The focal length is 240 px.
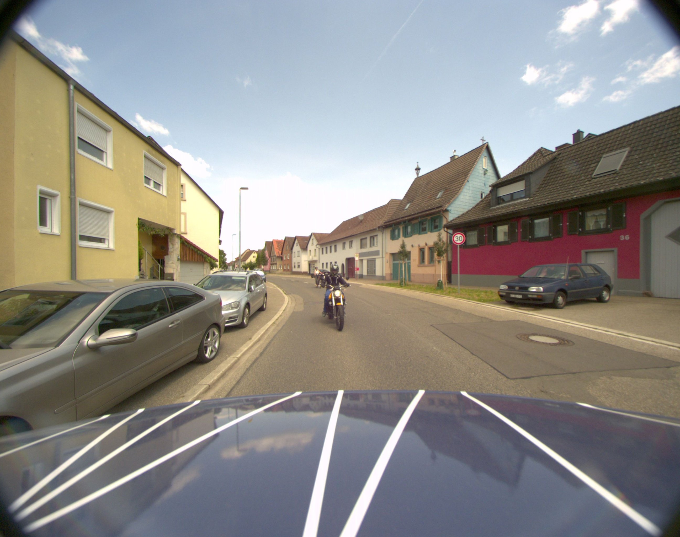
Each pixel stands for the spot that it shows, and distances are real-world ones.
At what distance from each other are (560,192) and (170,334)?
16.8 meters

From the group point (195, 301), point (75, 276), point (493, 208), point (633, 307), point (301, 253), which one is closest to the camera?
point (195, 301)

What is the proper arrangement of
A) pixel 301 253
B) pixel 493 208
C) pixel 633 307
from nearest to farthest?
pixel 633 307 < pixel 493 208 < pixel 301 253

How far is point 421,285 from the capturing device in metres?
18.9

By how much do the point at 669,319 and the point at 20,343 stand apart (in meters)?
12.9

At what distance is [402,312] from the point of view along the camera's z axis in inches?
340

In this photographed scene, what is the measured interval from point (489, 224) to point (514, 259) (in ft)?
8.82

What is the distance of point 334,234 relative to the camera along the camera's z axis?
41.9 meters

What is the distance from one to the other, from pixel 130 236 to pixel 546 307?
47.7 ft

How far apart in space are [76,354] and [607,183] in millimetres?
16801

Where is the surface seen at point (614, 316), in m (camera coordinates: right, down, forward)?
(7.77, 1.30, 6.80)

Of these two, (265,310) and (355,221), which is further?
(355,221)

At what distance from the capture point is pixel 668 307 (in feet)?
25.6

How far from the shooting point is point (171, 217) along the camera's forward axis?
11618 mm

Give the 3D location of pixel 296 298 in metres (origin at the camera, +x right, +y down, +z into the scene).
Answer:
(-2.62, 1.63, 14.03)

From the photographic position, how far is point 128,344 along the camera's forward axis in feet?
9.35

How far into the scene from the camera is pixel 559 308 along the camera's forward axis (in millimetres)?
7359

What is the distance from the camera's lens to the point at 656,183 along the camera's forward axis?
866cm

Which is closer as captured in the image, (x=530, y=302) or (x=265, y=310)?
(x=530, y=302)

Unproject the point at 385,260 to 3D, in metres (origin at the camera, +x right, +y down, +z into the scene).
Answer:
(4.90, -1.17, 26.54)

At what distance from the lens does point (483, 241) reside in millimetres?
15702

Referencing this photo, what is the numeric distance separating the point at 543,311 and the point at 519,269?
6.78 metres

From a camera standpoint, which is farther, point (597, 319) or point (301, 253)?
point (301, 253)
